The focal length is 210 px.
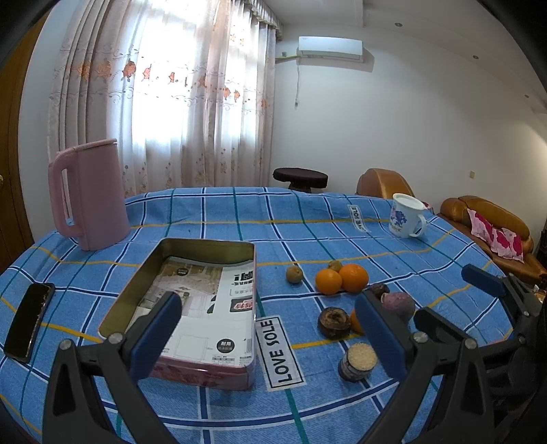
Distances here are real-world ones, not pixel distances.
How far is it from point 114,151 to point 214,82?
1354 mm

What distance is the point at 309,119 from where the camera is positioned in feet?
7.461

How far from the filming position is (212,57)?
3.583ft

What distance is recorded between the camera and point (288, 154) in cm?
252.4

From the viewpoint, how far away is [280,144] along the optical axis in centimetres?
250.5

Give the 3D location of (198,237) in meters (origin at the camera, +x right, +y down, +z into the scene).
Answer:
(-0.136, 0.008, 0.400)

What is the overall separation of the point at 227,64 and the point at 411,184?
2.443 metres

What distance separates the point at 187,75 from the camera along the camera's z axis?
103.2 centimetres

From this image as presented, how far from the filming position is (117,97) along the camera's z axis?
0.667m

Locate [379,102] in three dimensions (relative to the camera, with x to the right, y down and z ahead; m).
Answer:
(1.354, -1.580, 1.881)

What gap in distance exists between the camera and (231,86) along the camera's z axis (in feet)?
4.880

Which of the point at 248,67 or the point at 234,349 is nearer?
the point at 234,349

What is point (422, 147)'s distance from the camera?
1.903 m

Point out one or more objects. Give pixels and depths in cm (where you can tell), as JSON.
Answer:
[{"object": "tablecloth label", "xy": [279, 352], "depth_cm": 19.0}, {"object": "black phone", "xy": [29, 321]}, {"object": "pink tin box", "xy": [191, 307], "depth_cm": 23.5}]

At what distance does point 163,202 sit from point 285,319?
0.390 metres

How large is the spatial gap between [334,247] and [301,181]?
1.803 metres

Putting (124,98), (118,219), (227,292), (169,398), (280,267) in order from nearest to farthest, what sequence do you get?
(169,398)
(227,292)
(280,267)
(118,219)
(124,98)

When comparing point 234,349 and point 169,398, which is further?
point 234,349
